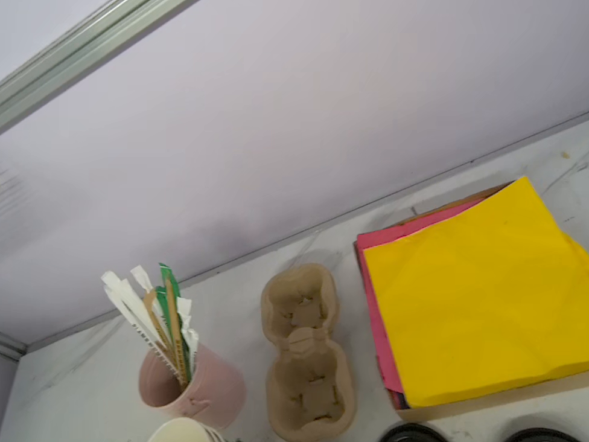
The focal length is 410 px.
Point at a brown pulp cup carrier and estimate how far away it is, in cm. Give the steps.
Location: (308, 379)
Edge pixels: (291, 268), (317, 441)
Apparent size = sqrt((317 - 291)**2 + (441 - 268)**2) = 175 px
Actual size ~ 21.0 cm
Depth = focal length * actual size / apparent size = 410 * 21.0 / 175 = 49.2 cm
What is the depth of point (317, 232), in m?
0.647
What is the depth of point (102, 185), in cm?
58.5
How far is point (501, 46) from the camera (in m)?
0.474
